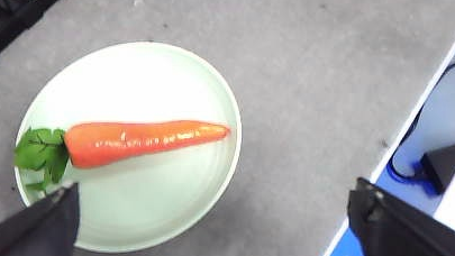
Q1. What's the left-right separation from the fingertips to the plate seen at column 138, row 200, in metres? Leave out the unit. Positive means right.
A1. -0.07

Q2. Range to the plate seen at column 138, row 200, in metres? Leave out the unit.
A2. 0.44

Q3. Estimate the vertical offset, in the gripper's frame, from the end-effector axis to the plate seen at column 138, row 200. Give it in metres. Leave out the unit. Positive means up.
A3. -0.17

Q4. How far ahead along the tool axis is the carrot seen at column 91, row 144 from the TCP, in metres? Leave out the unit.
A4. 0.27

